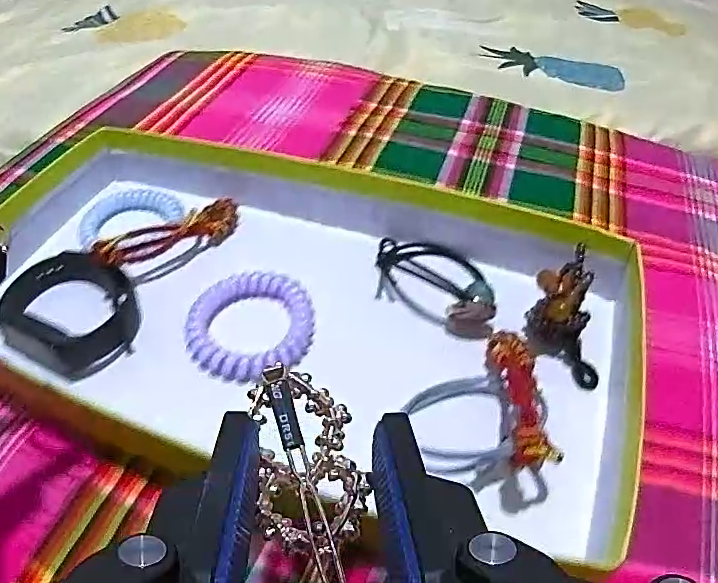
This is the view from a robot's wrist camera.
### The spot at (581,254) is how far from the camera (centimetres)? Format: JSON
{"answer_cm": 23.6}

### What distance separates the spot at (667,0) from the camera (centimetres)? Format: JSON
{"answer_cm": 92.1}

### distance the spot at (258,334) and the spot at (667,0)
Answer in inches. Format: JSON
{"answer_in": 41.5}

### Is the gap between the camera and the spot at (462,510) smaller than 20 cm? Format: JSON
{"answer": true}

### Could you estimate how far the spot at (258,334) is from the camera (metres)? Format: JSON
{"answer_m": 0.244}

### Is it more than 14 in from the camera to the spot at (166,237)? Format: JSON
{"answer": false}

